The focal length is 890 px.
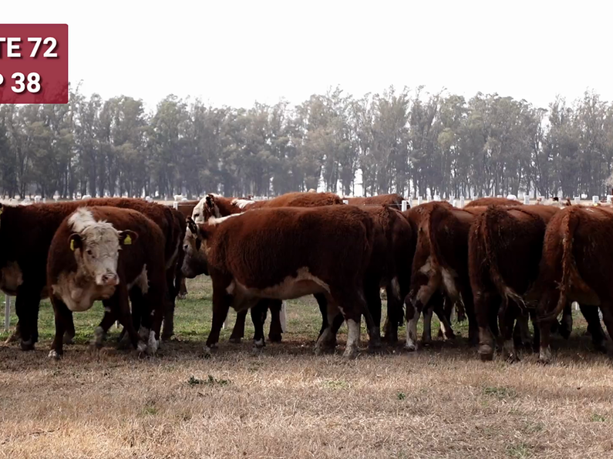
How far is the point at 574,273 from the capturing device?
9439 millimetres

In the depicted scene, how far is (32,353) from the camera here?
34.3 ft

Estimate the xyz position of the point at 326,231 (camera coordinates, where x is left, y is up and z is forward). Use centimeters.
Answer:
(-23, -2, 1027)

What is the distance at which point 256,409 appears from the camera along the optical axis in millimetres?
7111

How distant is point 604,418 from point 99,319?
962 centimetres

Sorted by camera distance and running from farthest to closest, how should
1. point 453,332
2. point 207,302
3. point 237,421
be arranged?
point 207,302 > point 453,332 > point 237,421

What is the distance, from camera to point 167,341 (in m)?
11.7

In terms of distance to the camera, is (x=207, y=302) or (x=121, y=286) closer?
(x=121, y=286)

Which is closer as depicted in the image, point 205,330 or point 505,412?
point 505,412

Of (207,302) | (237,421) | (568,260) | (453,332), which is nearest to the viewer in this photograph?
(237,421)

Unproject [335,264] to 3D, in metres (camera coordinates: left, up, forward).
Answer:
(-0.33, -0.40, 10.18)

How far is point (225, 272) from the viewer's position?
10.7 m

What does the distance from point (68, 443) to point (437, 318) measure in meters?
9.42

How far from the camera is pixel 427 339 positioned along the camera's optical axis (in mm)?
11363

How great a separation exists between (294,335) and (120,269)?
3336mm

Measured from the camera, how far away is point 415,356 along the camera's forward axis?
32.8ft

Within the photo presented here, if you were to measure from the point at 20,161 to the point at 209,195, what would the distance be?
230 feet

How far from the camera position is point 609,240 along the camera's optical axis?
9598 millimetres

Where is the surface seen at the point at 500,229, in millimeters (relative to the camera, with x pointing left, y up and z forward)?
(-2163, 4, 9925)

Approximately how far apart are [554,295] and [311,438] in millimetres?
4320

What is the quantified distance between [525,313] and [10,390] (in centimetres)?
577

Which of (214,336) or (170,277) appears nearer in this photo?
(214,336)

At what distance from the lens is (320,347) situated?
34.9ft
